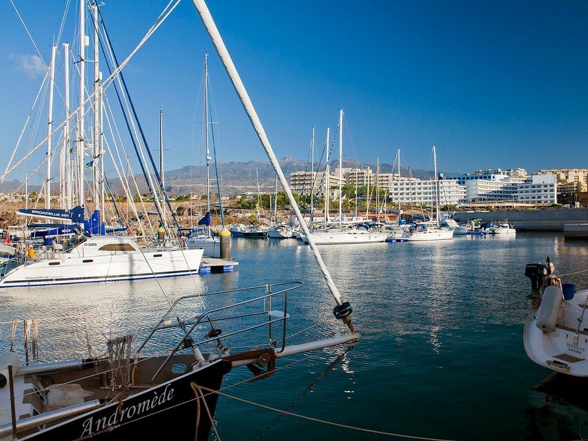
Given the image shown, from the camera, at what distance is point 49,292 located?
80.5 ft

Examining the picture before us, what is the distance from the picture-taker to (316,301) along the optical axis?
21.5 meters

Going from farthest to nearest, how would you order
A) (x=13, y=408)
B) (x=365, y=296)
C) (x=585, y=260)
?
(x=585, y=260) > (x=365, y=296) > (x=13, y=408)

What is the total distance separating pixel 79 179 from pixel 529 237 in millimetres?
70989

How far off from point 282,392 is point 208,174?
41.7m

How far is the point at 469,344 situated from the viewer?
14.4m

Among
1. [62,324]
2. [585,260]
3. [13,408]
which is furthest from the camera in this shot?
[585,260]

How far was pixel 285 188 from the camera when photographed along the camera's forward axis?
8.11 meters

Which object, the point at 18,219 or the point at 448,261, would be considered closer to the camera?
the point at 448,261

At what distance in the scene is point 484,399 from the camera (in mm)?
10188

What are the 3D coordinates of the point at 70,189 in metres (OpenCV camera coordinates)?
(-15.41, -2.12, 32.00)

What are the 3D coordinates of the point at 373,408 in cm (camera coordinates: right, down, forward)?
(165, 392, 977)

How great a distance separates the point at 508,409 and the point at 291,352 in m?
5.06

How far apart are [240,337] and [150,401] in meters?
8.60

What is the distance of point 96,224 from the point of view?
29.5m

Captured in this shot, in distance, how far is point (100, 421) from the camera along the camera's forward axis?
19.8 ft

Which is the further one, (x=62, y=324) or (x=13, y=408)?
(x=62, y=324)

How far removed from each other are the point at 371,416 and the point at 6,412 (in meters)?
6.43

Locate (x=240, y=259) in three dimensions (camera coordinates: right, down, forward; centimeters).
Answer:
(-502, 370, 4394)

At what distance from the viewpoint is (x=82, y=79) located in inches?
1077

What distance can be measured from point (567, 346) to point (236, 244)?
5753 cm

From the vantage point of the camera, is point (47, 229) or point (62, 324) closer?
point (62, 324)

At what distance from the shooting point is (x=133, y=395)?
20.5ft
